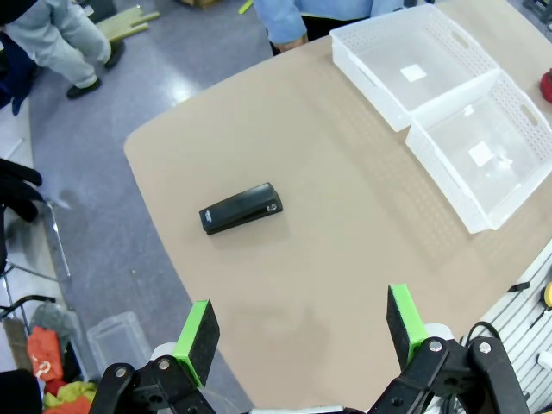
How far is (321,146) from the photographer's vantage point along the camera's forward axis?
1.650 feet

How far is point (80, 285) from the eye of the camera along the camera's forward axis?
53.46 inches

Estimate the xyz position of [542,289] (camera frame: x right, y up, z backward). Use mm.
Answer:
(624, -182, -524)

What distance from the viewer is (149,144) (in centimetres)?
52.2

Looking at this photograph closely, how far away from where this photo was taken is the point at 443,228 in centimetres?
45.2

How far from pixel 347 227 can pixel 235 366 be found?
0.857 feet

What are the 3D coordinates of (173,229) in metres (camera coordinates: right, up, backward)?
(-0.161, -0.028, -0.471)

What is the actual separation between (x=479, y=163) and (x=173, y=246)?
54.6 centimetres

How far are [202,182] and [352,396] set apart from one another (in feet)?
1.31

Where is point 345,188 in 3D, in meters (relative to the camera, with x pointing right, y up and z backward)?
(0.106, 0.036, -0.479)

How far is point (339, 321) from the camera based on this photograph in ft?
1.38

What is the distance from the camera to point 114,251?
4.624 ft

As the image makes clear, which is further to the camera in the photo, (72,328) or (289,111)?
(72,328)

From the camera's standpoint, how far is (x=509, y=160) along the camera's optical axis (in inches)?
18.90

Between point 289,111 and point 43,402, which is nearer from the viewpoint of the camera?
point 289,111

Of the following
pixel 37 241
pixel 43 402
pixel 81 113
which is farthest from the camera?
pixel 81 113

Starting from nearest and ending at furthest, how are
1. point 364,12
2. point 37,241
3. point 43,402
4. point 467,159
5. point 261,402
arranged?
point 261,402, point 467,159, point 364,12, point 43,402, point 37,241

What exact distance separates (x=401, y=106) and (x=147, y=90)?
1.72m

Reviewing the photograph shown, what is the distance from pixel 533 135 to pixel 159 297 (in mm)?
1469

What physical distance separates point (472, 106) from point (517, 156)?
0.446 ft

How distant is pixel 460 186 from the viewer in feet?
1.30

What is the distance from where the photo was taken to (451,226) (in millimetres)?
452

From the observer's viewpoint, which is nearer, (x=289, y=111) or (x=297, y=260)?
(x=297, y=260)
